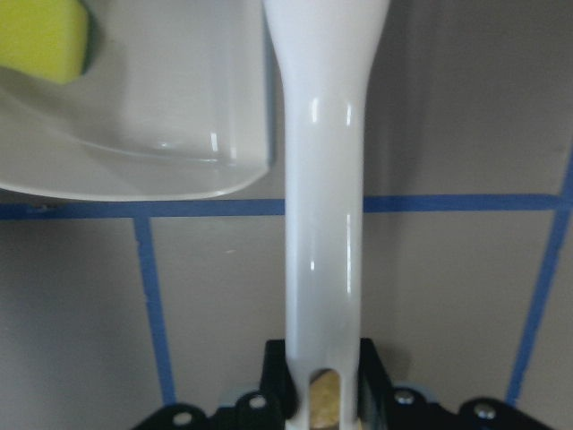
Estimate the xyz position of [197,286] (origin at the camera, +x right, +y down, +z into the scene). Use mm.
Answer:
(-58, 45, 254)

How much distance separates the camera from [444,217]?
23.4 centimetres

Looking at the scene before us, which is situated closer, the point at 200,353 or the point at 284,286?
the point at 284,286

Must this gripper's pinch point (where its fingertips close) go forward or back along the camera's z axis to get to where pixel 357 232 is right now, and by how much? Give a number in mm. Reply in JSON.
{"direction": "back", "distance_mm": 34}

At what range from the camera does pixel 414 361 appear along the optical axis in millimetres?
276

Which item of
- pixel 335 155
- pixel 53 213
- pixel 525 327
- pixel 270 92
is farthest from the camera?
pixel 525 327

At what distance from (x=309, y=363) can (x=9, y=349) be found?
0.250 meters

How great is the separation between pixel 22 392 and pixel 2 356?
3.3 cm

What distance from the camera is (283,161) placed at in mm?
220

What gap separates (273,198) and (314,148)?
0.371ft

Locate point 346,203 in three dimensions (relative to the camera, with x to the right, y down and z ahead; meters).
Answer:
(0.016, -0.002, 0.122)

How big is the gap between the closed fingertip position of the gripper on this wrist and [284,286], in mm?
96

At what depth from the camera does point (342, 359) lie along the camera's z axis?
0.128m

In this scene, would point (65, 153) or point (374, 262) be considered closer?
point (65, 153)

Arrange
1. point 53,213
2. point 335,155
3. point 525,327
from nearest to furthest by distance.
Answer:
point 335,155, point 53,213, point 525,327

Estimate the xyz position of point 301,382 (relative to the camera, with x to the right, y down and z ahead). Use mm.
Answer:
(3, 53, 129)

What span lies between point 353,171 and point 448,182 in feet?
0.408

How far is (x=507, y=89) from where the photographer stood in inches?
8.14

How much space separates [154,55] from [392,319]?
0.667 feet

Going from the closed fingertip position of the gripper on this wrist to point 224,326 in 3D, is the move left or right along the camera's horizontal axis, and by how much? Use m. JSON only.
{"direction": "left", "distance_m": 0.054}

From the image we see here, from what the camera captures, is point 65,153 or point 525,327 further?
point 525,327

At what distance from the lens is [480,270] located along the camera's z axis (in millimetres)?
248

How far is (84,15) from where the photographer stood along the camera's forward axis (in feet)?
0.597

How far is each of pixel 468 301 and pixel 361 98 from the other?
0.185 m

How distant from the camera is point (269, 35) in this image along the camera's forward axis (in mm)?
194

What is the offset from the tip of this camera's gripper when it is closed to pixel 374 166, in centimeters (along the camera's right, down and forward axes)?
(3.4, -8.5, 6.3)

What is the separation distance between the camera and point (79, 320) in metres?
0.266
